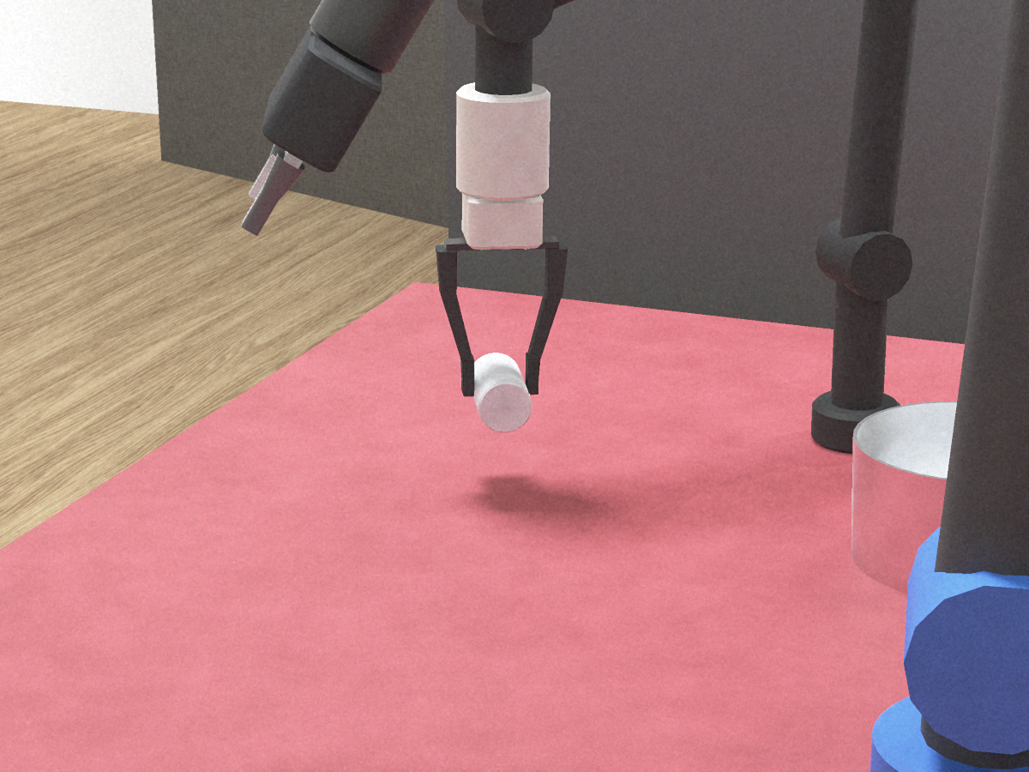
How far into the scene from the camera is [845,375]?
190.6 cm

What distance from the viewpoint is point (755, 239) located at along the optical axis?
236.1 cm

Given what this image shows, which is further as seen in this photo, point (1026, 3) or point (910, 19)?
point (910, 19)

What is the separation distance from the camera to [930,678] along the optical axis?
1.30m

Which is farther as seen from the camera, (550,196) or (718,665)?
(550,196)

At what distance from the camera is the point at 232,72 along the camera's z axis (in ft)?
20.92

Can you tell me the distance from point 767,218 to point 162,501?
806 mm

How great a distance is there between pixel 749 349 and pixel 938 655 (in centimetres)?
90.5

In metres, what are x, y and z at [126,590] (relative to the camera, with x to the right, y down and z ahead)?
(-0.286, 0.151, 1.660)

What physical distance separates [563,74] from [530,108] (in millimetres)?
689

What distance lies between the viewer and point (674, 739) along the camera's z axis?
143.9 centimetres

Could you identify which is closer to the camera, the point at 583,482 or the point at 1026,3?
the point at 1026,3

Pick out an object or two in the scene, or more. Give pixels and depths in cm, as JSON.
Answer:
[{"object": "cylinder", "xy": [501, 393], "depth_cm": 177.4}]

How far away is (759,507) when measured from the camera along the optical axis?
5.913ft

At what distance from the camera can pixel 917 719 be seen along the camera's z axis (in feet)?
4.55

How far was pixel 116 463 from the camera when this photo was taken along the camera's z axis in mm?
4358

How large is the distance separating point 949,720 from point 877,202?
2.127 ft

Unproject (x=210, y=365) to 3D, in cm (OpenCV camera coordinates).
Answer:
(-66.2, -4.4, 490.7)
